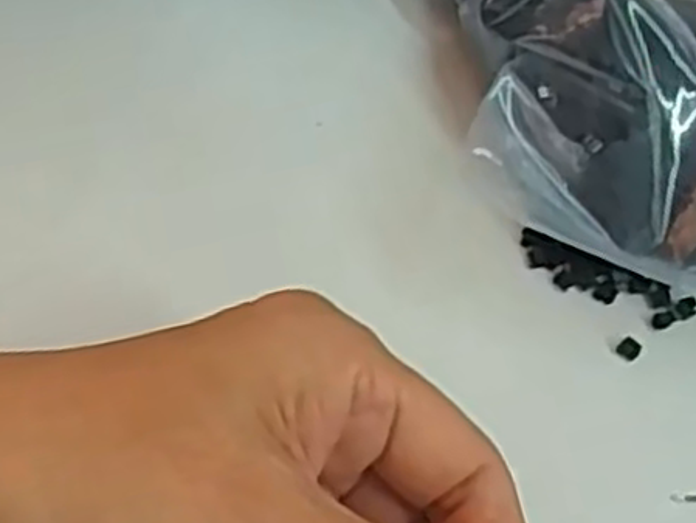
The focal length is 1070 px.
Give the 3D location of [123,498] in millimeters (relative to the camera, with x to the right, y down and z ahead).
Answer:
(-39, 41, 186)

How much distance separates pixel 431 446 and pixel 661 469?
0.285 feet

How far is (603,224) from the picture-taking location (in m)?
0.282

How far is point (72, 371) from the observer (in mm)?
201

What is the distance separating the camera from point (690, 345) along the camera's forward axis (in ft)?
0.966

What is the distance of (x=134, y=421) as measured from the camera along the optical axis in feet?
0.631

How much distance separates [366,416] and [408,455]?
0.041 feet

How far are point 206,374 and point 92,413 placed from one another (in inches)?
0.87

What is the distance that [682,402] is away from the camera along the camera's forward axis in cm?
28.7

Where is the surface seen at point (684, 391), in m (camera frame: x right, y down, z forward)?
(0.085, 0.033, 0.288)

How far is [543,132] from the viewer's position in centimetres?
28.4

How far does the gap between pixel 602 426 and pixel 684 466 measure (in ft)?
0.071

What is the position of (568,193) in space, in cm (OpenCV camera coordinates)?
(5.6, -1.8, 28.3)

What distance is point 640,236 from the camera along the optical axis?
11.10 inches

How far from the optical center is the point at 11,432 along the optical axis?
0.616 feet

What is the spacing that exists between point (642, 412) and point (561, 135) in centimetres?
7.3

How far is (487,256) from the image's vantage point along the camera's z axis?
29.5cm
